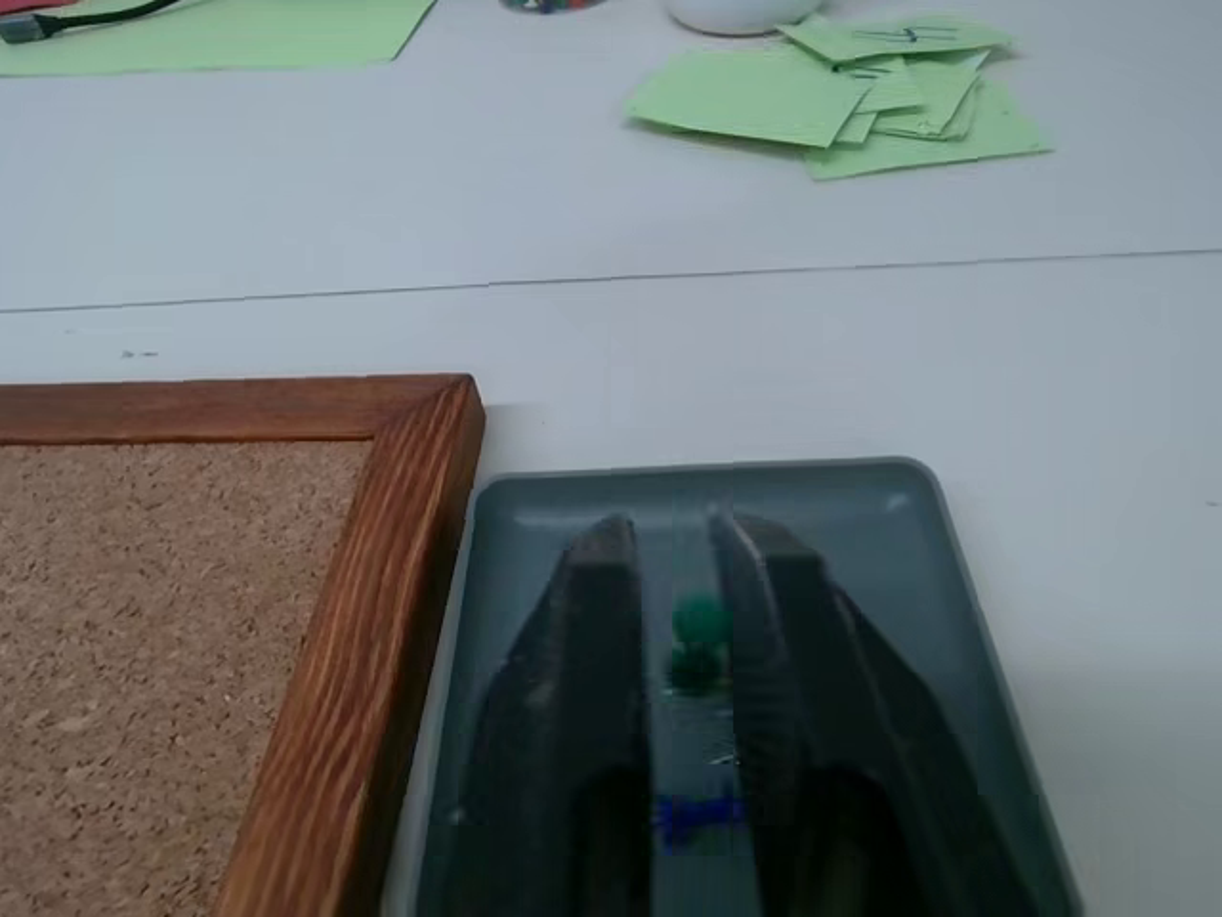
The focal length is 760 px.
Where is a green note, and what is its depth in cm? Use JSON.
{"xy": [766, 94], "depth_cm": 27.8}
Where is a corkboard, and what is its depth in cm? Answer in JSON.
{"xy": [163, 568], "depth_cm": 14.5}
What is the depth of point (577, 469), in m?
0.173
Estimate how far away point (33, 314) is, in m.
0.225
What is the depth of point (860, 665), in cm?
6.7
